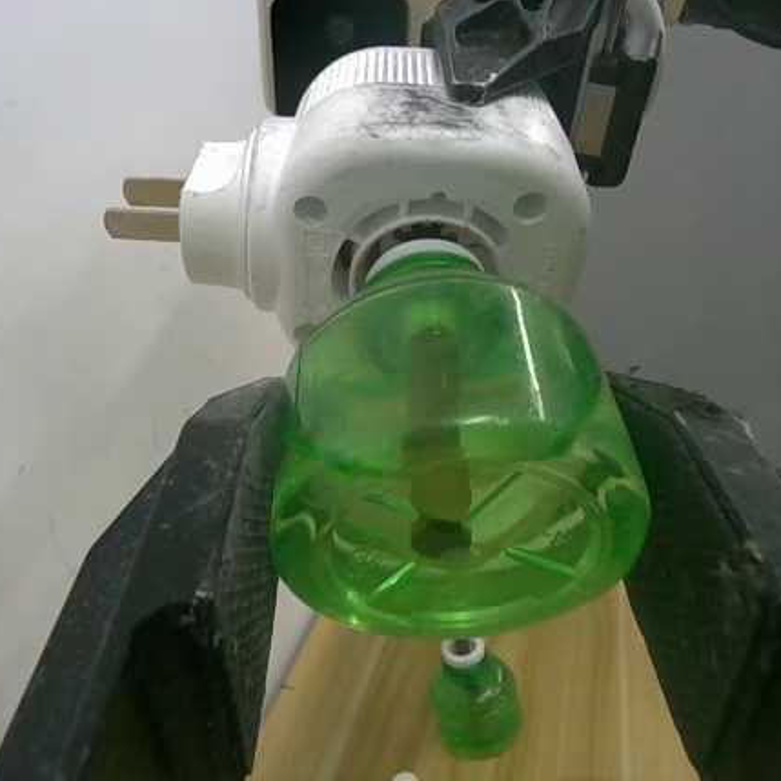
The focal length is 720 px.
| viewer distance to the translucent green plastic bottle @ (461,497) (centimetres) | 7.9 |
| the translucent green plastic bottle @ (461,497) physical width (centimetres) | 3.9 |
